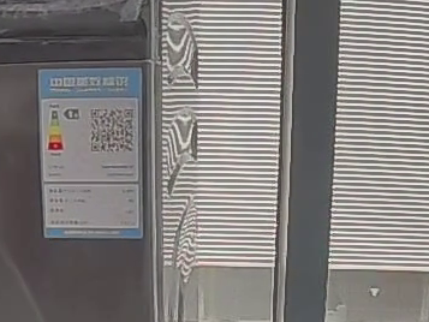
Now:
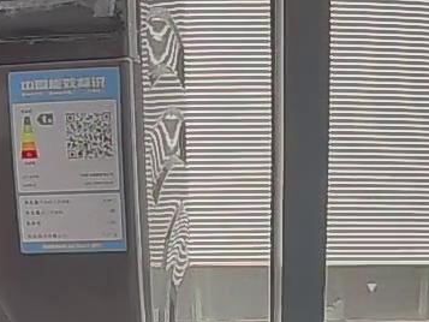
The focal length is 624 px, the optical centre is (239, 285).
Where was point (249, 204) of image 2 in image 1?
[256, 204]
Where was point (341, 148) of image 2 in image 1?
[347, 150]
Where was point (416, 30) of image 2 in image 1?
[425, 37]
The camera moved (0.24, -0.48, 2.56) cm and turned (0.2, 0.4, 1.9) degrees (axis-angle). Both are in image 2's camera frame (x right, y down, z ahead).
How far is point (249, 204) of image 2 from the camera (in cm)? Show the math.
Same point in image 1: (256, 204)
Lens distortion: small
With the camera's turn undone = (256, 204) rotated by (-0.2, -0.4, -1.9) degrees = (249, 206)
Parallax in y = 206 - 204 = 2 px, too small to triangulate
Depth by eye ~ 101.2 cm
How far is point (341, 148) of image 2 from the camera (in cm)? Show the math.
Same point in image 1: (347, 150)
Lens distortion: small
With the camera's turn undone = (347, 150) rotated by (-0.2, -0.4, -1.9) degrees = (338, 149)
Parallax in x = 338 - 341 = -3 px, too small to triangulate
Depth by eye ~ 101.3 cm
